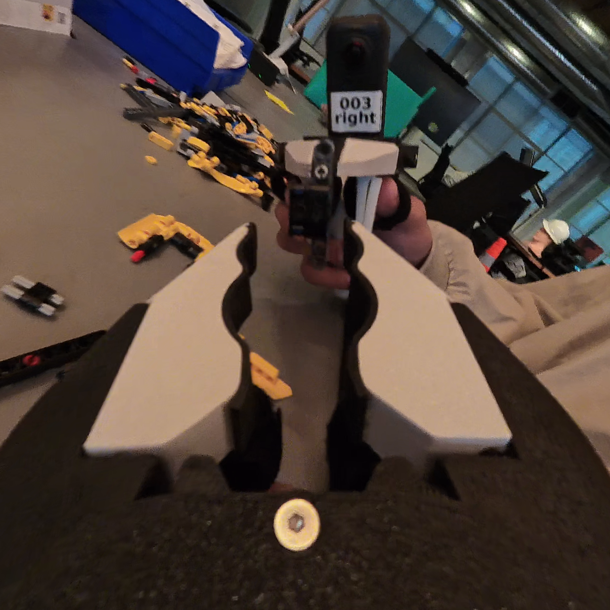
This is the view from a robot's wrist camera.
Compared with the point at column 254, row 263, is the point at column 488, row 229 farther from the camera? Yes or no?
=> Yes.
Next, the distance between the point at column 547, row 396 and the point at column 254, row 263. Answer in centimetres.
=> 8.9 cm.
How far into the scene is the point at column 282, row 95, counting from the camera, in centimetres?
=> 108.6 cm.
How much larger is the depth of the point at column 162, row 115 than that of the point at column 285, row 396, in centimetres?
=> 15.1 cm.
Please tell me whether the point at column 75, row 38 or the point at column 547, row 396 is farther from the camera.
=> The point at column 75, row 38.
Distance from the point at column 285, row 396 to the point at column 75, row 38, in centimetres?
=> 49.7 cm.
